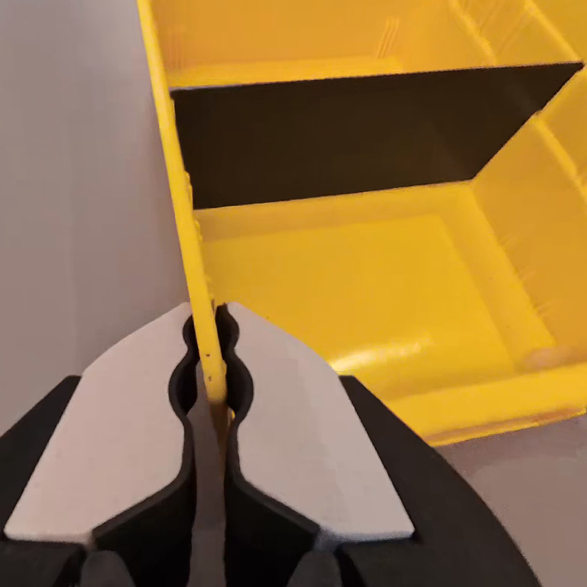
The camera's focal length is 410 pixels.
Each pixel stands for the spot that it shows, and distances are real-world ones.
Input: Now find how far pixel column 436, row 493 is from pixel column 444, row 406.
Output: 9.3 cm
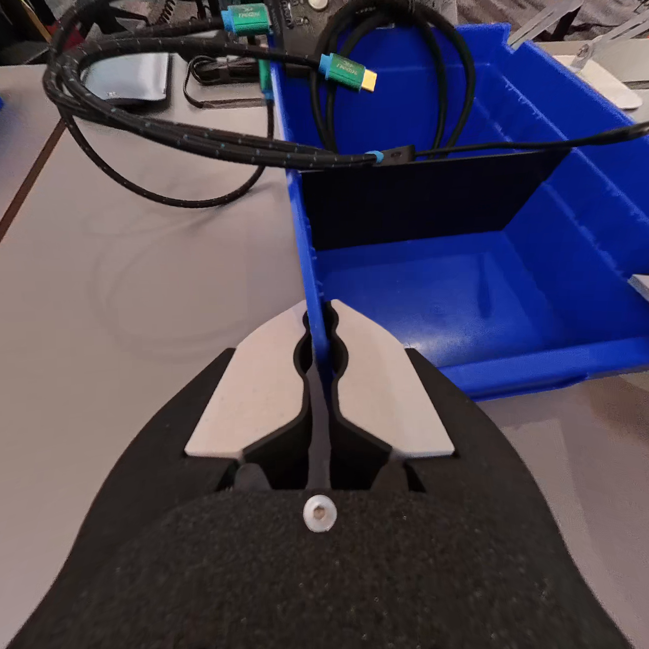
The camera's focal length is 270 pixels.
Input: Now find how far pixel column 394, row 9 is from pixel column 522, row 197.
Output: 17.7 cm
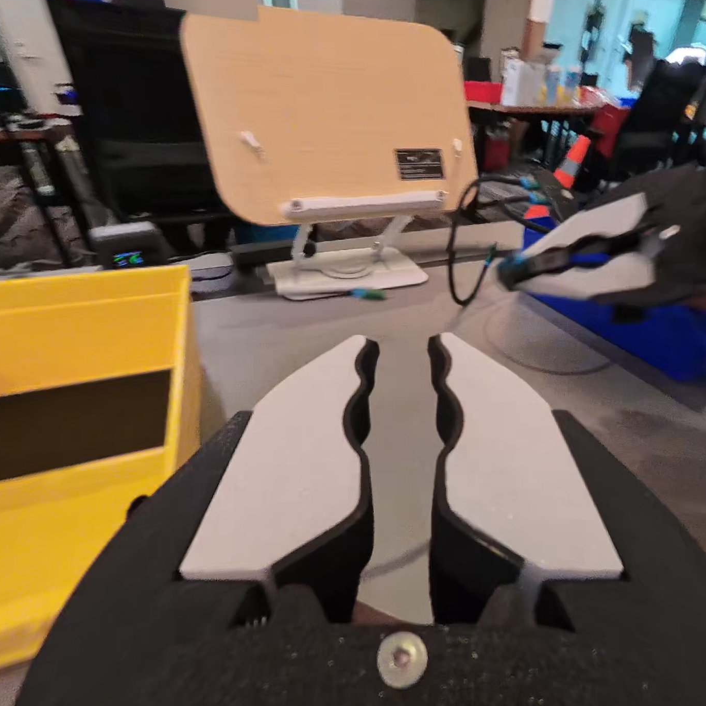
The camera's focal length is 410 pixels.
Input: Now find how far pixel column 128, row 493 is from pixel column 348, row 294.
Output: 37.2 cm
